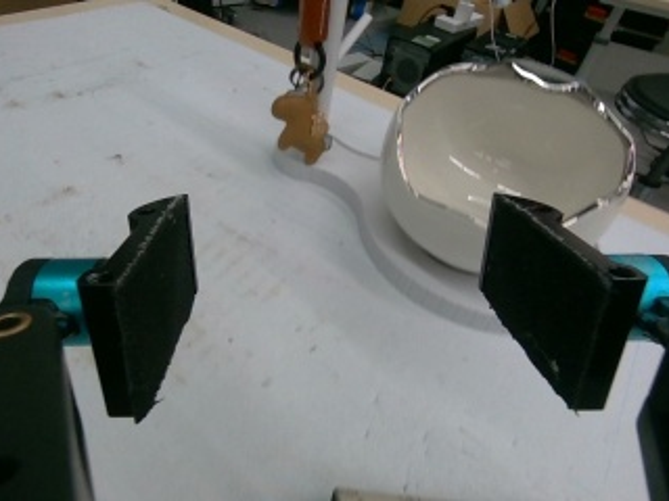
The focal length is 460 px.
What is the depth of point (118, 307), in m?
0.07
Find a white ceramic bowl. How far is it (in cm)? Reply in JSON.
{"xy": [500, 128], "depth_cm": 30.2}
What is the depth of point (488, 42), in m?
1.68
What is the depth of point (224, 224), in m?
0.31
